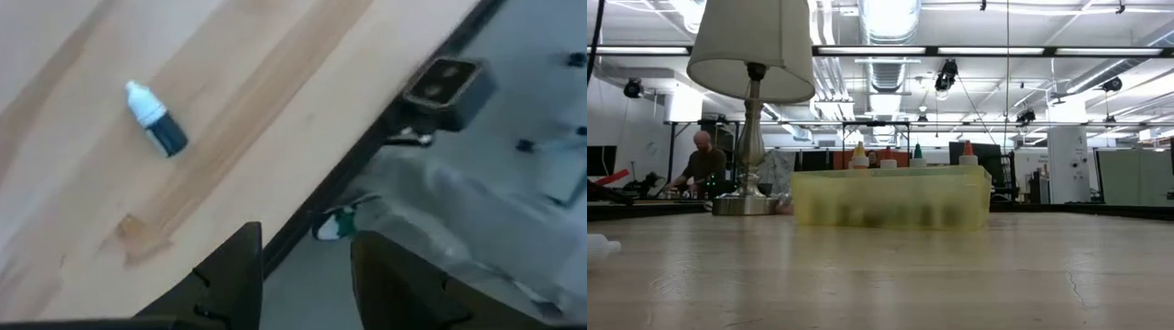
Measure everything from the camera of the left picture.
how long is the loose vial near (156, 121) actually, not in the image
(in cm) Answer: 4.8 centimeters
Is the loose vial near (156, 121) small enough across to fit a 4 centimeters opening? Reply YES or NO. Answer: YES
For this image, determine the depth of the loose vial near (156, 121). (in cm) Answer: 22.9 centimeters
